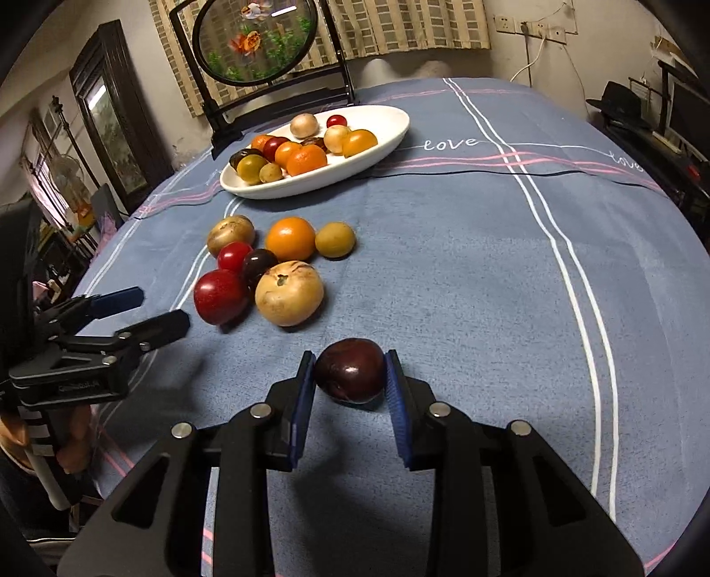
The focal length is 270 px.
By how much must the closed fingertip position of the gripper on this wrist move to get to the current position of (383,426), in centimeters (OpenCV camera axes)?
(1.3, 2.5, -1.7)

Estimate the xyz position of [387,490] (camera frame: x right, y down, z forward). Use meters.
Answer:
(0.015, 0.083, 0.091)

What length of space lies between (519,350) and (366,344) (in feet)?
0.257

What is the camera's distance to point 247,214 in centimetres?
27.3

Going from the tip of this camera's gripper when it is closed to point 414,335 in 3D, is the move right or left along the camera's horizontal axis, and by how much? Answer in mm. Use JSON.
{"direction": "right", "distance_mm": 32}

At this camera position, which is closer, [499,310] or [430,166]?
[499,310]

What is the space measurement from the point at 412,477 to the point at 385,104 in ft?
1.816

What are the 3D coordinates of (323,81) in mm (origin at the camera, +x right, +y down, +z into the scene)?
(-125, -921, 948)

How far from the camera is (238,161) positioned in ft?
1.015

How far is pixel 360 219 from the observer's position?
21.5cm

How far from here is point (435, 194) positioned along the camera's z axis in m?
0.212

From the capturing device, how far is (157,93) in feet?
3.214

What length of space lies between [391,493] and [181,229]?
1.218ft

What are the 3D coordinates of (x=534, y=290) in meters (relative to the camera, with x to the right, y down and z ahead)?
(0.106, 0.000, 0.133)

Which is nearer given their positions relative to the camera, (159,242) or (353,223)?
(353,223)

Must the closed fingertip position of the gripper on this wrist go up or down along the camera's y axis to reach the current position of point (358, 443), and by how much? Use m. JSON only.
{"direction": "down", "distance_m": 0.032}

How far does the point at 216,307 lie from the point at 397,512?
150mm

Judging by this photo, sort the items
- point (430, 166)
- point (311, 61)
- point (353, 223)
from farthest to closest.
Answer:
point (311, 61)
point (430, 166)
point (353, 223)

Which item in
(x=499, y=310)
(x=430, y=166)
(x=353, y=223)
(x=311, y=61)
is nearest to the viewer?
(x=499, y=310)

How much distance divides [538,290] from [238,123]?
2.287ft

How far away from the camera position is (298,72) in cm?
82.6

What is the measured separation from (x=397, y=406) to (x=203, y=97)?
0.743 meters

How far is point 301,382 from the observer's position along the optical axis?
0.093 meters

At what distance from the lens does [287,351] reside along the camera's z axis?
0.152 m

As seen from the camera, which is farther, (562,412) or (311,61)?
(311,61)

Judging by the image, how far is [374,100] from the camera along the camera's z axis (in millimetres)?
477

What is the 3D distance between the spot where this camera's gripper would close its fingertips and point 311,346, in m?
0.032
